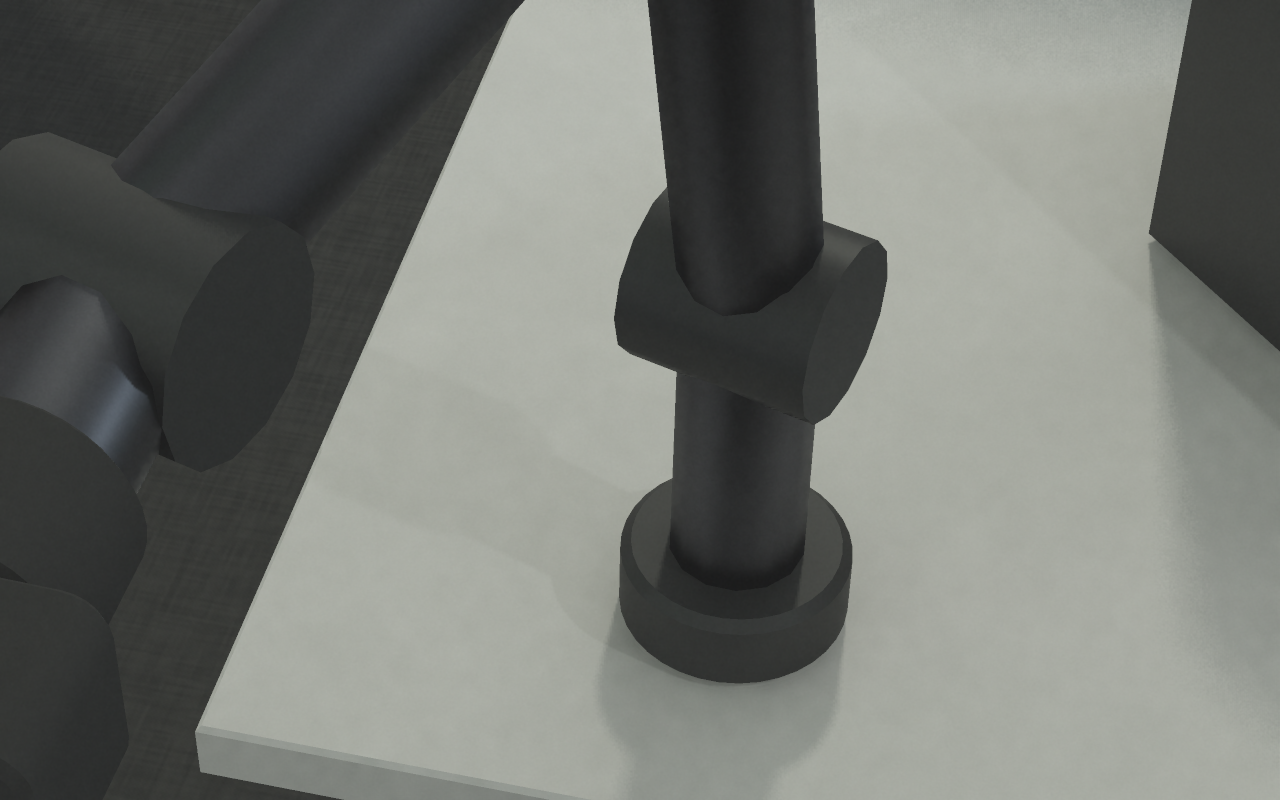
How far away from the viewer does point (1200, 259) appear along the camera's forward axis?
4.040ft

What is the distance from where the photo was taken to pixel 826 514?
108.5cm

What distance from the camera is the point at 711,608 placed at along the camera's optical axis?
3.441ft

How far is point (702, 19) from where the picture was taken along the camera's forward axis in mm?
845

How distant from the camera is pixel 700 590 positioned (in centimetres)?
105.5

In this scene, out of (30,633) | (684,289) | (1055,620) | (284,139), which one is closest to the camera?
(30,633)

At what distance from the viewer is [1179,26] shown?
137.6 centimetres

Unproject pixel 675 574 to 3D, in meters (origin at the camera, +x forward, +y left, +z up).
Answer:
(1.061, -0.013, -0.065)

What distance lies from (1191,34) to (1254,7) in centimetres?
4.6

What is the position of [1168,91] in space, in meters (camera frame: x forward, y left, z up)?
(1.339, -0.248, 0.144)

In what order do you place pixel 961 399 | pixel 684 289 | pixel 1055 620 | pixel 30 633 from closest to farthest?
pixel 30 633, pixel 684 289, pixel 1055 620, pixel 961 399

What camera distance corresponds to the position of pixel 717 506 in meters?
1.028

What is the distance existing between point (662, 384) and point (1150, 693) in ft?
0.805

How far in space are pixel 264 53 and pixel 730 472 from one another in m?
0.339

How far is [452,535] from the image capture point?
1.121 metres

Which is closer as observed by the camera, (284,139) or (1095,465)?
(284,139)

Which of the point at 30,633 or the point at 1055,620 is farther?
the point at 1055,620

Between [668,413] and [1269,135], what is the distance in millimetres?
269

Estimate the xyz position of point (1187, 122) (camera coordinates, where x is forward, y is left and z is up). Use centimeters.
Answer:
(120.5, -23.1, 11.7)

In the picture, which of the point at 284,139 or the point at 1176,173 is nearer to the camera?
the point at 284,139

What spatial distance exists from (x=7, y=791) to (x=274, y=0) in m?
0.232

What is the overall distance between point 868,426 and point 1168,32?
31.9cm

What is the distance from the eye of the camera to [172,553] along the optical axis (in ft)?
6.878
